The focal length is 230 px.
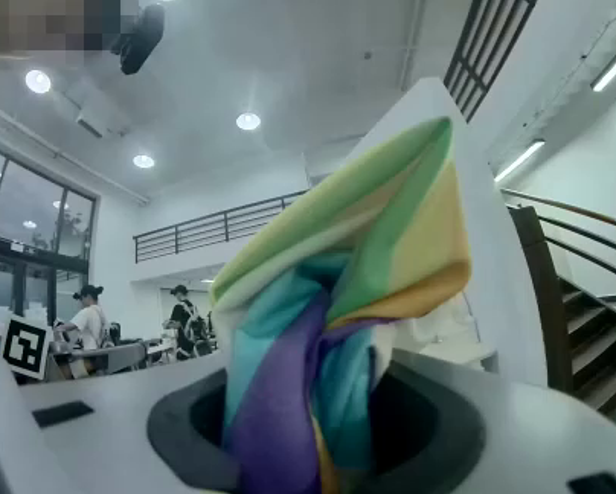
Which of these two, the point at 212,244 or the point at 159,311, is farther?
the point at 159,311

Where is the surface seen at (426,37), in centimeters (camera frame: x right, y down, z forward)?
(274.0, -487.5, 375.7)

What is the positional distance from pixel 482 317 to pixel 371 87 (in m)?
6.361

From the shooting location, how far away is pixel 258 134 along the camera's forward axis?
238.86 inches

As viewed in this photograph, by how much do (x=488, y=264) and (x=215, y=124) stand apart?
6.524 meters

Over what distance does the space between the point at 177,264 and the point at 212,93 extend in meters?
4.612

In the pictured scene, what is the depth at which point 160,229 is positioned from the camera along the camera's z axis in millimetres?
6438

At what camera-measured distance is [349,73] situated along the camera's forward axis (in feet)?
15.652

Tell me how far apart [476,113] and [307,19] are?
3.781 metres

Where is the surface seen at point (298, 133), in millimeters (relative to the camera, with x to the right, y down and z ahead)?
(-313, -3322, 6271)

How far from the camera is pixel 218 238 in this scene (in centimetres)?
598.1

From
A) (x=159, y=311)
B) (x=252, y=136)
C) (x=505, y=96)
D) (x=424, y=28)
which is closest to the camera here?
(x=505, y=96)

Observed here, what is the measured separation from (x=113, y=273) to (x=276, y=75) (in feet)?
22.830

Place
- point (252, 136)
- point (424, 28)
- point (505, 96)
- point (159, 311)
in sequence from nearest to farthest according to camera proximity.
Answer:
1. point (505, 96)
2. point (424, 28)
3. point (252, 136)
4. point (159, 311)

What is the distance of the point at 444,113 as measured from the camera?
902 mm

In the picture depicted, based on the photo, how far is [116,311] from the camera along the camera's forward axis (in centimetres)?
544.1

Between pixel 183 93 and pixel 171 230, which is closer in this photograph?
pixel 183 93

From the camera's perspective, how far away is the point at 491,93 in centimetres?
191.0

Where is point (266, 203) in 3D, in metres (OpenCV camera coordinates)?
(-1.106, -1.131, 5.918)

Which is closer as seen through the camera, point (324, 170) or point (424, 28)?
point (424, 28)

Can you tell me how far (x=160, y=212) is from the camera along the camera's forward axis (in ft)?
22.142

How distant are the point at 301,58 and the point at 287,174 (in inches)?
117.69

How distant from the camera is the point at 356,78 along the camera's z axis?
4905 millimetres
